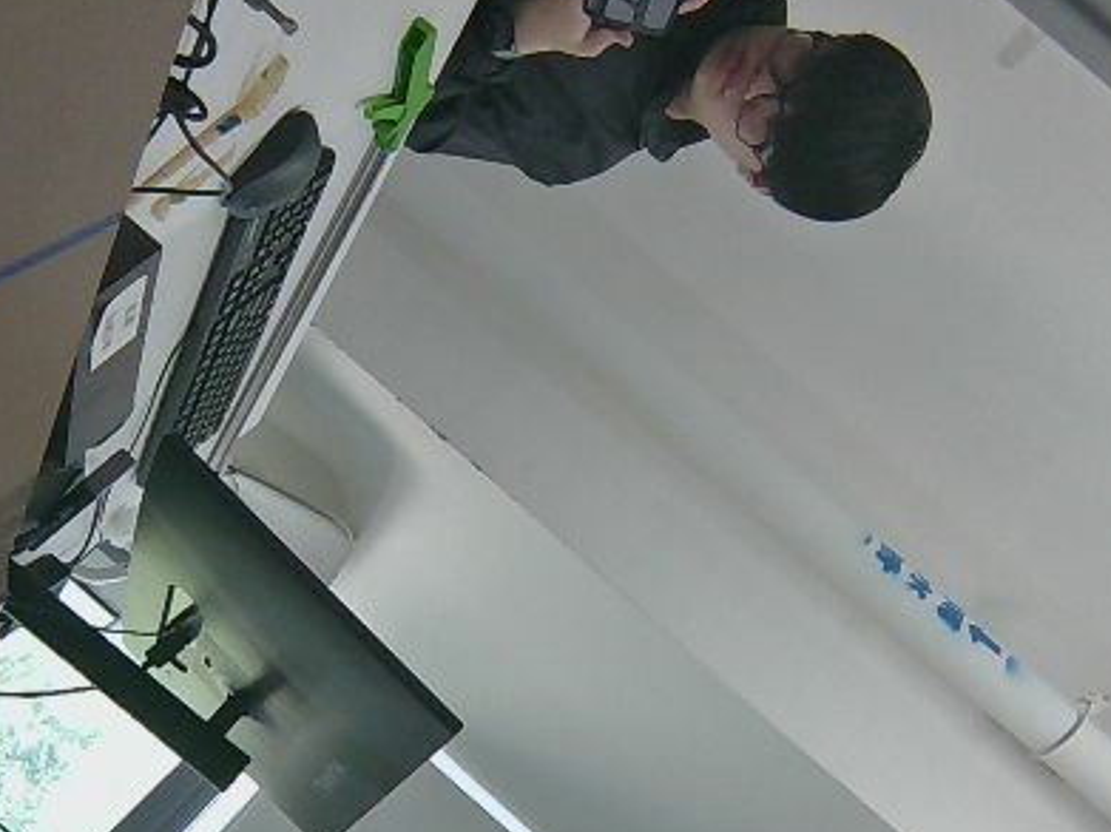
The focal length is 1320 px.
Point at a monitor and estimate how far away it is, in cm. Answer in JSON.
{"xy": [237, 626], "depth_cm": 110.9}
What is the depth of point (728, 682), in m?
2.36
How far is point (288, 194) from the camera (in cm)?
115.4
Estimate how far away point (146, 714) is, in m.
1.18
